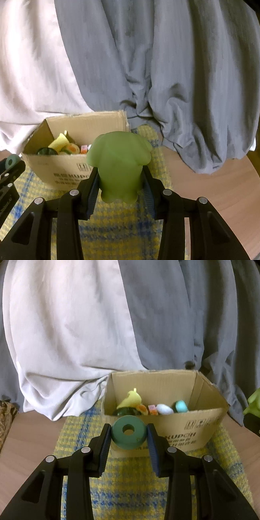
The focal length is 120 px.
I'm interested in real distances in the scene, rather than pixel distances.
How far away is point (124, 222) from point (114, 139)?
0.23 m

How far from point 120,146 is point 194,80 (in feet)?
1.27

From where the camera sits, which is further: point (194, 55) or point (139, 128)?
point (139, 128)

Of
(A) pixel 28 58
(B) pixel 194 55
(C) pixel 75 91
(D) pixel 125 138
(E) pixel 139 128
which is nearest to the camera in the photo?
(D) pixel 125 138

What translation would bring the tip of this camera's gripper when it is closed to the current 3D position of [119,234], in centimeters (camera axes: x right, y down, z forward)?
(-0.7, 18.0, 6.8)

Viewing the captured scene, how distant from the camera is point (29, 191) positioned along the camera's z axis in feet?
0.83

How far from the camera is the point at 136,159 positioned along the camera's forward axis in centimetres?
8.8

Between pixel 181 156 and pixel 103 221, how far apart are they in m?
0.29

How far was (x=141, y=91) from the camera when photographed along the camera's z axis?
0.38 metres

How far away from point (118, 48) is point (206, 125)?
0.34 meters

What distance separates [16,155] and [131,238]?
0.28m

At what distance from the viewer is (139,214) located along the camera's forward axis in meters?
0.23

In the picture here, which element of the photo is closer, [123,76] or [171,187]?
[171,187]

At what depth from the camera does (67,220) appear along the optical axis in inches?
1.73

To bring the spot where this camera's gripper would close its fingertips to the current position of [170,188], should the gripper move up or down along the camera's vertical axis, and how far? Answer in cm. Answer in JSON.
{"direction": "down", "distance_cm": 10.8}

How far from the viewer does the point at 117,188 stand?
9.2 cm

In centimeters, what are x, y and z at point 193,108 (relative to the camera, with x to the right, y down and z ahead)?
(22.8, -8.0, 39.4)

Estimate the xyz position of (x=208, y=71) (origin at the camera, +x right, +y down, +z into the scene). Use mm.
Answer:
(195, -144, 234)

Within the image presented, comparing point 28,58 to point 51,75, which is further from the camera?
point 51,75

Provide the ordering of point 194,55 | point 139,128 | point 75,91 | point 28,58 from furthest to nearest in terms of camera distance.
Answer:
1. point 139,128
2. point 75,91
3. point 194,55
4. point 28,58

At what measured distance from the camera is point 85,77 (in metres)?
0.35

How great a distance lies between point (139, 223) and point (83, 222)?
0.429 feet

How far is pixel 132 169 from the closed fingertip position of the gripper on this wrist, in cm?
4.3

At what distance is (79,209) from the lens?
5.9cm

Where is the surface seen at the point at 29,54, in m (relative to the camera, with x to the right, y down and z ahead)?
(-0.285, -0.233, 0.217)

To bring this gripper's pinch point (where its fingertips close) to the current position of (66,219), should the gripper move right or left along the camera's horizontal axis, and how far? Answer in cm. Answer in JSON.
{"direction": "left", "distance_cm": 2.2}

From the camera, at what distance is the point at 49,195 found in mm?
256
